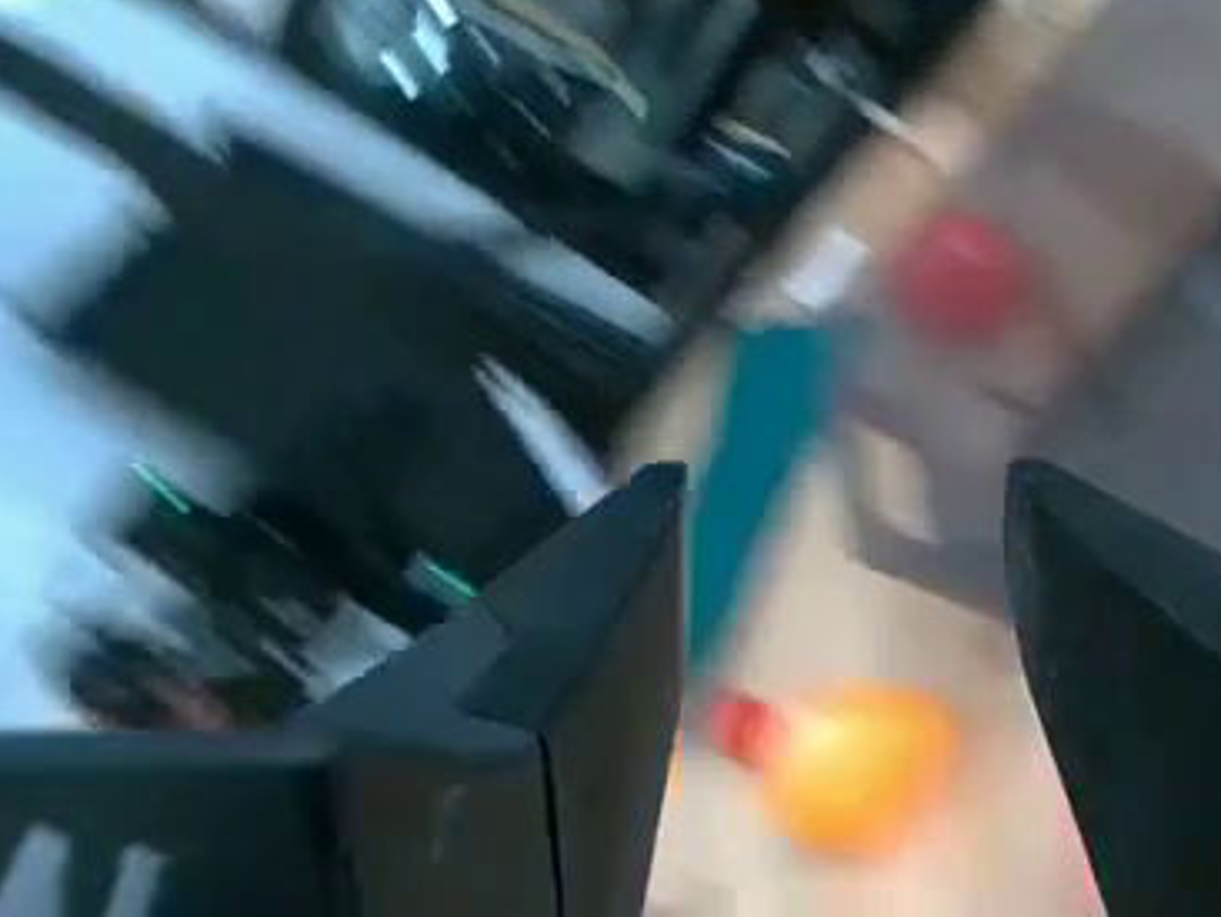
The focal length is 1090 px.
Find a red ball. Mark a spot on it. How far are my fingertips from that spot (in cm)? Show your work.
Where the fingertips would meet: at (863, 504), depth ≈ 10.9 cm
Red ball: at (962, 278), depth ≈ 39.1 cm
Forward = object depth - fingertip depth = 39.1 - 10.9 = 28.2 cm
Right of the fingertips ≈ 6.3 cm
Down from the fingertips ≈ -3.4 cm
Total distance = √(forward² + right² + down²) = √(28.2² + 6.3² + (-3.4)²) = 29.1 cm
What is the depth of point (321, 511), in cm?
91.0
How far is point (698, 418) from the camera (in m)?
0.723
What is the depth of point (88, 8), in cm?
274.6
